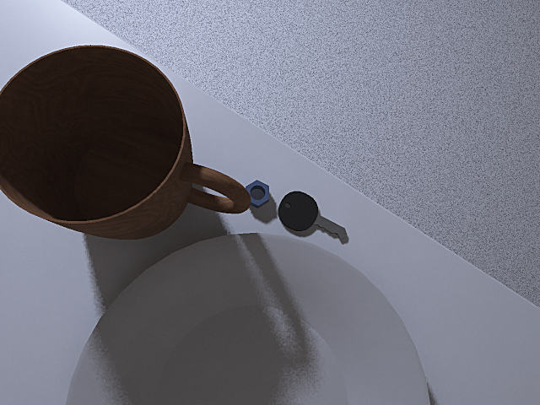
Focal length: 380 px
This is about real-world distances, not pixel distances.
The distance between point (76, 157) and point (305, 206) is 15.9 cm.
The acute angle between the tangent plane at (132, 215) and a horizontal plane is 90 deg.
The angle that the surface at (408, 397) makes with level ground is 25 deg.
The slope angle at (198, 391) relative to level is 0 deg.
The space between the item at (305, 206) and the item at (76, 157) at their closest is 3.6 cm.
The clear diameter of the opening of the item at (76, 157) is 9.0 cm.
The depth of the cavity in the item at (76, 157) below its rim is 8.3 cm.
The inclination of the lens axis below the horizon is 75 deg.
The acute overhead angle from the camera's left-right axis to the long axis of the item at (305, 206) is 28 deg.
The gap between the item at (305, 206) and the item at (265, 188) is 0.8 cm.
